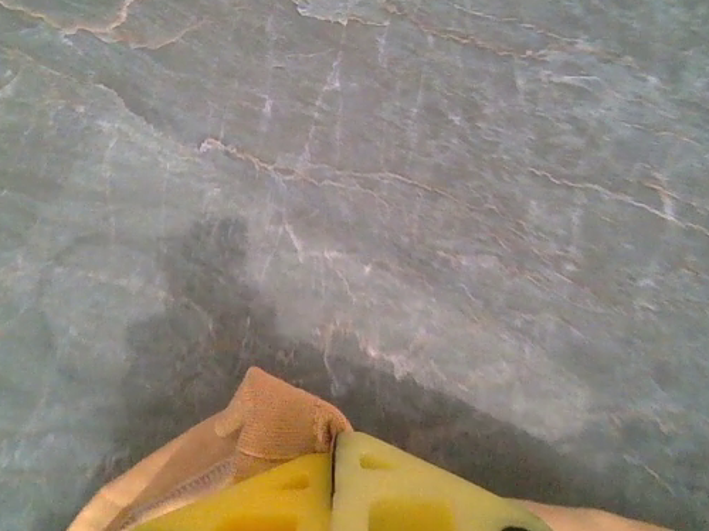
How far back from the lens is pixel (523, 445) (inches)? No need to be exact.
roughly 9 in
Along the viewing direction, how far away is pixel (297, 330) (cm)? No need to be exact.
roughly 20 cm
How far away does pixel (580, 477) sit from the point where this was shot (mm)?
roughly 237 mm
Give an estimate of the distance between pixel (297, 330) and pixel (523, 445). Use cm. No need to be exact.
roughly 11 cm
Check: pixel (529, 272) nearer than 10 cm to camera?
no
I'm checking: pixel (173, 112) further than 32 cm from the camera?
no
